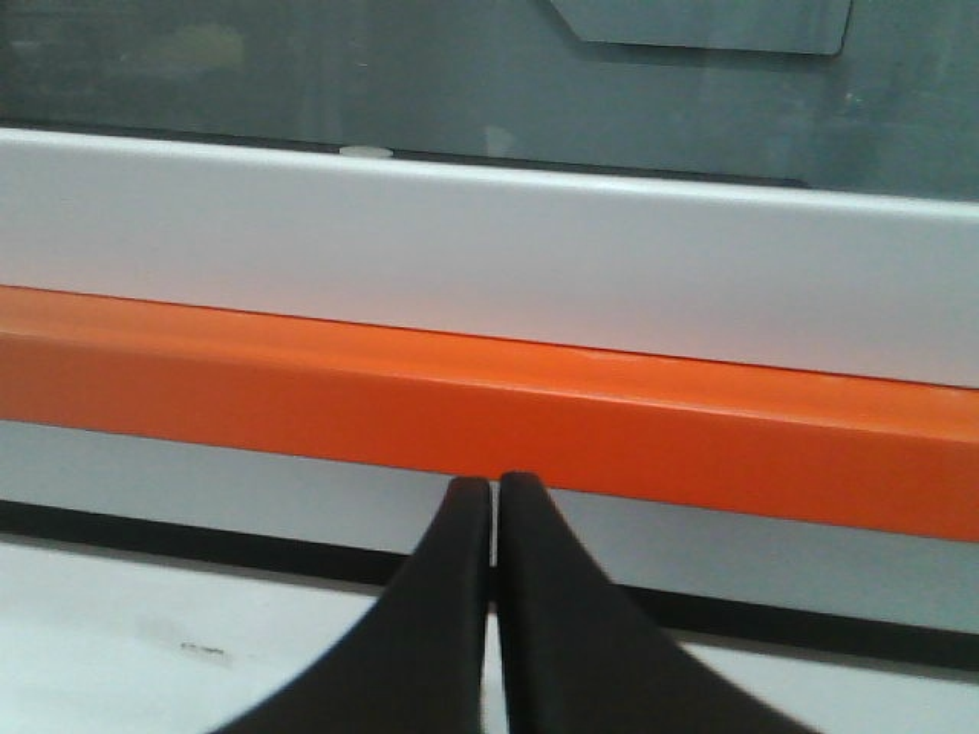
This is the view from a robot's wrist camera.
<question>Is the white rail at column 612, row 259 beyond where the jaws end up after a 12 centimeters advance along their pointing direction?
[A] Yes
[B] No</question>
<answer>[B] No</answer>
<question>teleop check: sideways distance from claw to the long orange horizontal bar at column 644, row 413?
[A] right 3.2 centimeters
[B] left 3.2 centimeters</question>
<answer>[A] right 3.2 centimeters</answer>
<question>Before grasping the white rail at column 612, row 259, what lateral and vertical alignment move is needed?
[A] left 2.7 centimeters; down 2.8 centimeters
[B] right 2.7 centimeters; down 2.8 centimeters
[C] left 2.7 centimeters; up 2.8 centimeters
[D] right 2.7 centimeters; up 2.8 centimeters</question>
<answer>[D] right 2.7 centimeters; up 2.8 centimeters</answer>
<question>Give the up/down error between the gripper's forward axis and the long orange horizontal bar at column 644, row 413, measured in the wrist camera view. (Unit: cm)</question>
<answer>Up 0.1 centimeters</answer>
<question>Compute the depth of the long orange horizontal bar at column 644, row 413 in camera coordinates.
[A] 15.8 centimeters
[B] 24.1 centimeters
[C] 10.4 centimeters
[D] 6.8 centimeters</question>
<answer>[A] 15.8 centimeters</answer>
